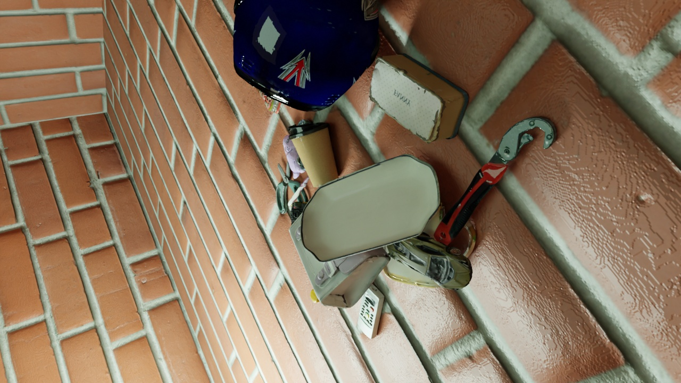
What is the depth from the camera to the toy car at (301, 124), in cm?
114.4
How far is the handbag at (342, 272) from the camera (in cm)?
93.2
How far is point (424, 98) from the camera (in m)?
0.76
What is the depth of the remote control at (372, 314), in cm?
110.3
